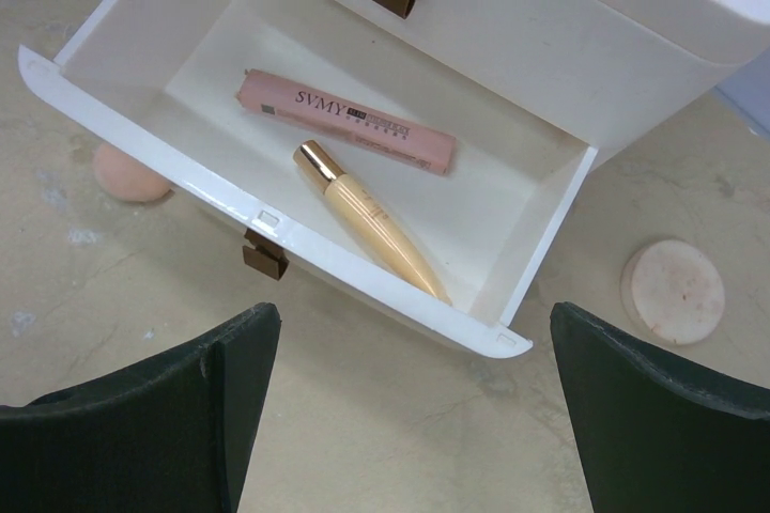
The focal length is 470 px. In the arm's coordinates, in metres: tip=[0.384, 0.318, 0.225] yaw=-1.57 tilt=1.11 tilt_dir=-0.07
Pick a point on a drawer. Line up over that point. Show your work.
Drawer: at (141, 79)
Where the gripper would land: (380, 342)
Gap right in the picture ≈ -0.140 m
Gap up in the picture ≈ 0.137 m
Picture right, in the arm's axes = (cos(yaw), sin(yaw)) = (cos(-1.57), sin(-1.57)) = (0.001, -1.000)
Picture up, in the arm's axes = (-sin(yaw), cos(yaw)) = (1.000, 0.001)
Move = gap right × picture right + gap up × picture up = -0.140 × (0.001, -1.000) + 0.137 × (1.000, 0.001) = (0.137, 0.140) m
New position = tip + move = (0.384, 0.318) + (0.137, 0.140) = (0.521, 0.458) m
Distance to move = √(0.137² + 0.140²) = 0.196 m
Lined up before the move (within 0.02 m)? 0.196 ≥ 0.02, so no
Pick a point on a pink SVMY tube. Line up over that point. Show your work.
Pink SVMY tube: at (276, 96)
Where the gripper would land: (380, 342)
Gap right in the picture ≈ -0.068 m
Gap up in the picture ≈ 0.136 m
Picture right, in the arm's axes = (cos(yaw), sin(yaw)) = (cos(-1.57), sin(-1.57)) = (0.001, -1.000)
Picture up, in the arm's axes = (-sin(yaw), cos(yaw)) = (1.000, 0.001)
Move = gap right × picture right + gap up × picture up = -0.068 × (0.001, -1.000) + 0.136 × (1.000, 0.001) = (0.136, 0.068) m
New position = tip + move = (0.384, 0.318) + (0.136, 0.068) = (0.520, 0.386) m
Distance to move = √(0.136² + 0.068²) = 0.152 m
Lined up before the move (within 0.02 m)? 0.152 ≥ 0.02, so no
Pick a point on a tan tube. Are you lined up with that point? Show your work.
Tan tube: at (349, 198)
Where the gripper would land: (380, 342)
Gap right in the picture ≈ -0.024 m
Gap up in the picture ≈ 0.076 m
Picture right, in the arm's axes = (cos(yaw), sin(yaw)) = (cos(-1.57), sin(-1.57)) = (0.001, -1.000)
Picture up, in the arm's axes = (-sin(yaw), cos(yaw)) = (1.000, 0.001)
Move = gap right × picture right + gap up × picture up = -0.024 × (0.001, -1.000) + 0.076 × (1.000, 0.001) = (0.076, 0.024) m
New position = tip + move = (0.384, 0.318) + (0.076, 0.024) = (0.460, 0.342) m
Distance to move = √(0.076² + 0.024²) = 0.080 m
Lined up (within 0.02 m)? 0.080 ≥ 0.02, so no
